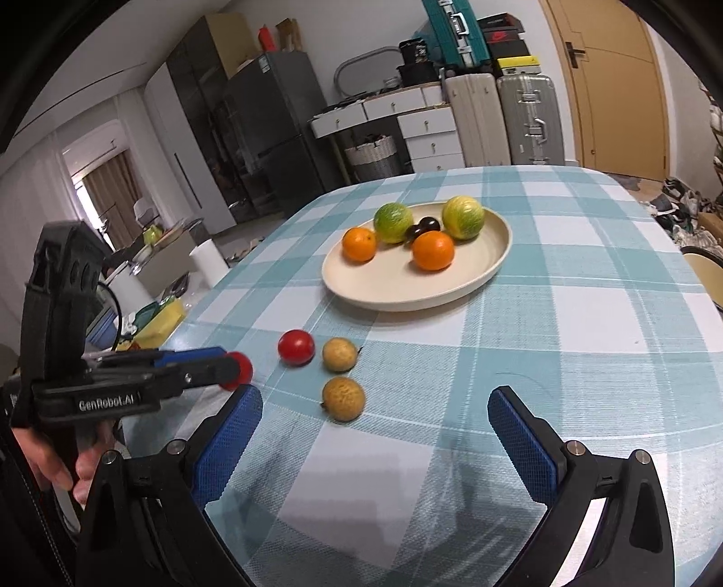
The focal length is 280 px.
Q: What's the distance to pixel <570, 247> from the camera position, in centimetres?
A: 24.7cm
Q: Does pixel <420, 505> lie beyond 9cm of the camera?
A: yes
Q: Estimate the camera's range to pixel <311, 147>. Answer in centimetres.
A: 169.9cm
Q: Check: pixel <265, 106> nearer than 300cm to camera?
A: yes
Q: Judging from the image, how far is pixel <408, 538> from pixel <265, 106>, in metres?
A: 2.299m
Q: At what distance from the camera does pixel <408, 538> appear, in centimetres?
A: 11.0cm
